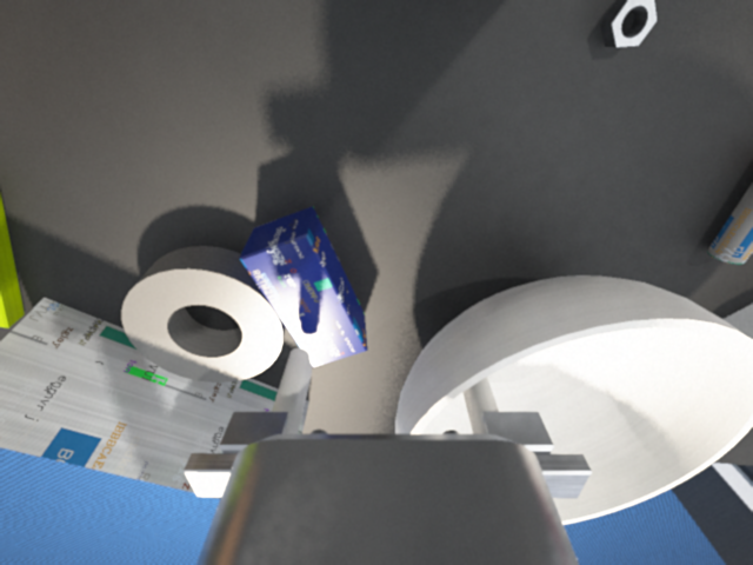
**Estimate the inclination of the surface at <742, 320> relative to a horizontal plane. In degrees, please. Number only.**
90

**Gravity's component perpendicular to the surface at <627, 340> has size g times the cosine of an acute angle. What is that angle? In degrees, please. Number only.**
39

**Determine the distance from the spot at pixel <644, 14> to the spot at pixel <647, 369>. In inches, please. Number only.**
6.3

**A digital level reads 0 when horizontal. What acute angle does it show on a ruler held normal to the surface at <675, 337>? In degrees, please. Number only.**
27

